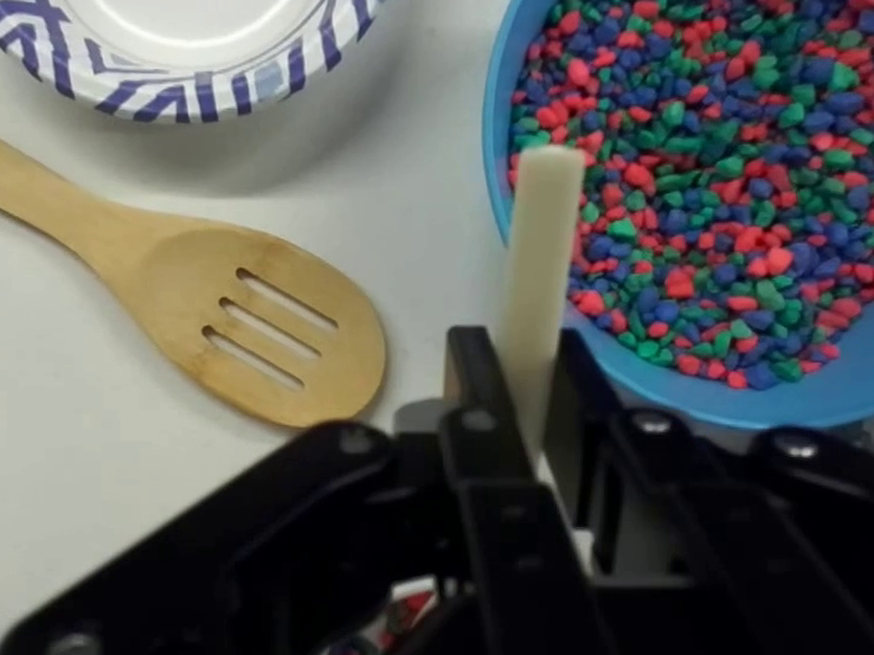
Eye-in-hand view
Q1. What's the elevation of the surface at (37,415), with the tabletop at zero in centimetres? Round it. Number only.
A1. 0

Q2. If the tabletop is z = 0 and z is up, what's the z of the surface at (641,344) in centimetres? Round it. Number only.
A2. 4

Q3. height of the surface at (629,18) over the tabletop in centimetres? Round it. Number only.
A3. 4

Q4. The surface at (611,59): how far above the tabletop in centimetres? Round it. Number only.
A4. 4

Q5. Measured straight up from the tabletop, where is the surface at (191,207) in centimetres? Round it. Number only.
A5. 0

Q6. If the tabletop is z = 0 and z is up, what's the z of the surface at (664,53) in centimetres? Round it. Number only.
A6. 3

